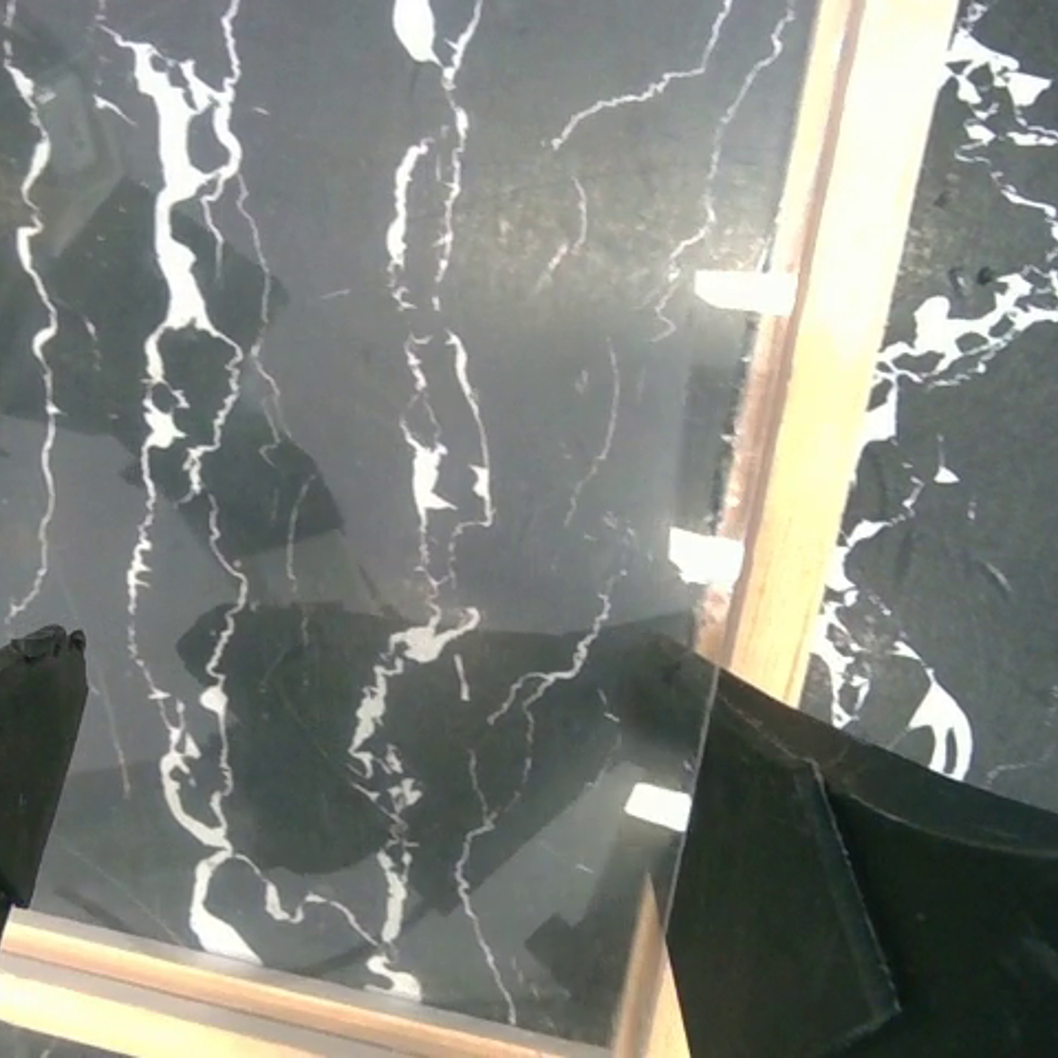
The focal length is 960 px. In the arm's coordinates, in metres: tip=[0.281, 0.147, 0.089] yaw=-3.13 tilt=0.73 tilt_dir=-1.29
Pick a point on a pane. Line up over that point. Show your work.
Pane: pixel (148, 320)
Going straight down, the gripper lands at: (431, 557)
Error right in the image ≈ -0.066 m
Error up in the image ≈ 0.055 m
Image right, in the arm's axes = (cos(yaw), sin(yaw)) = (cos(-3.13), sin(-3.13)) = (-1.000, -0.012)
Image up, in the arm's axes = (-sin(yaw), cos(yaw)) = (0.012, -1.000)
Move = error right * image right + error up * image up = -0.066 * (-1.000, -0.012) + 0.055 * (0.012, -1.000) = (0.067, -0.054) m
Target = tip + move = (0.281, 0.147) + (0.067, -0.054) = (0.348, 0.093) m
Distance to move = sqrt(0.067^2 + (-0.054)^2) = 0.086 m
Already lined up (within 0.02 m)? 0.086 >= 0.02, so no
